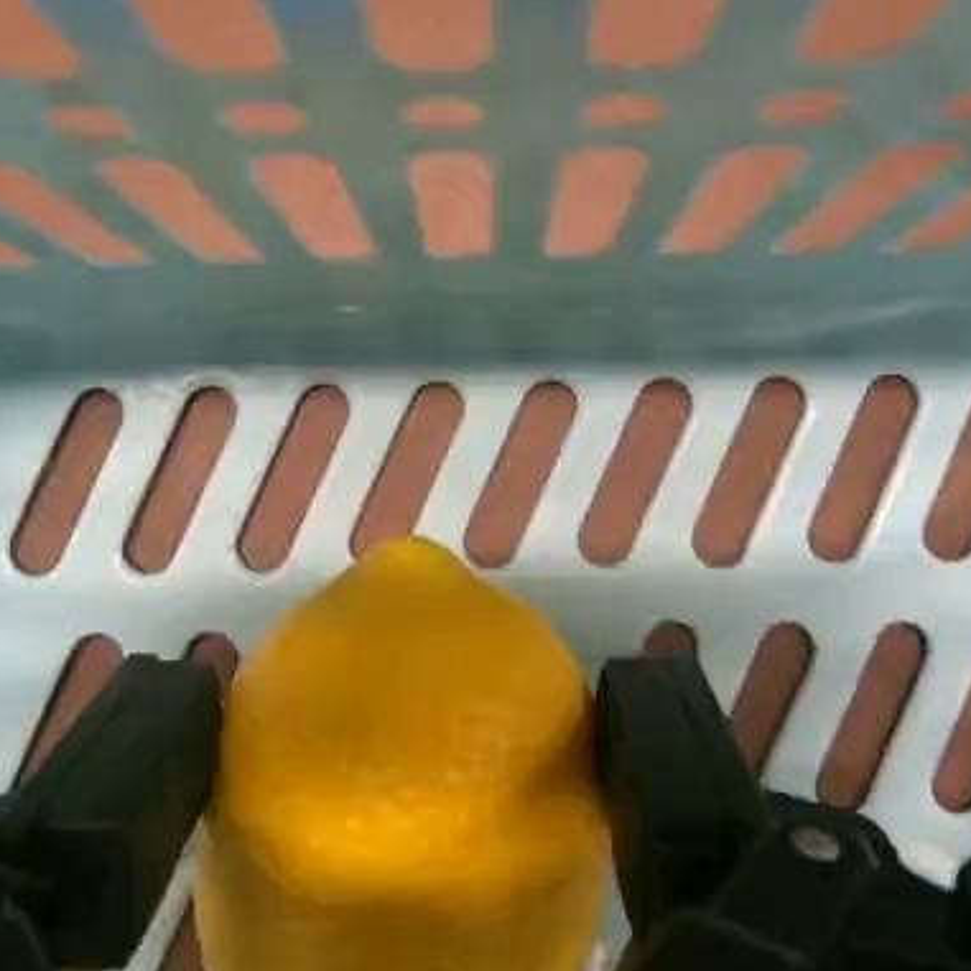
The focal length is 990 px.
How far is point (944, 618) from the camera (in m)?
0.18
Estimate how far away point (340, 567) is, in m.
0.19
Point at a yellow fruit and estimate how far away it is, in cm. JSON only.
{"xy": [406, 821], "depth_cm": 11.8}
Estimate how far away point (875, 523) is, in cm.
18.7
